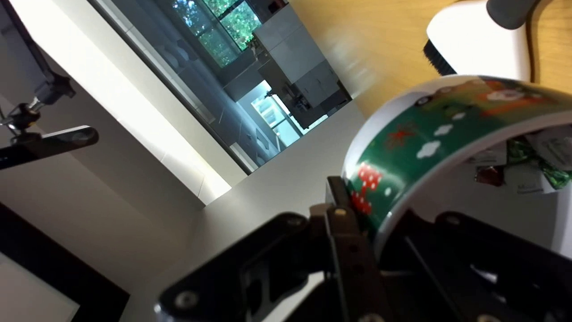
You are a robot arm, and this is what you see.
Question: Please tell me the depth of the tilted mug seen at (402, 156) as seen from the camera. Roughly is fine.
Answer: approx. 0.12 m

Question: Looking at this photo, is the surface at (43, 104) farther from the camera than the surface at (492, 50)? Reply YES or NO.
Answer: YES

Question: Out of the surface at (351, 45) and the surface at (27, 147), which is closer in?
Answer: the surface at (27, 147)

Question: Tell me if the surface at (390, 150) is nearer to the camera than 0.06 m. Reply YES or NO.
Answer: NO

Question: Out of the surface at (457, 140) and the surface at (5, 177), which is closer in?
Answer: the surface at (457, 140)

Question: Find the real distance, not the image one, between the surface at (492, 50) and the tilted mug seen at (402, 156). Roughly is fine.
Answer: approx. 0.28 m

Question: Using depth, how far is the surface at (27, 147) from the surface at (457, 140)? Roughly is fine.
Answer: approx. 0.54 m

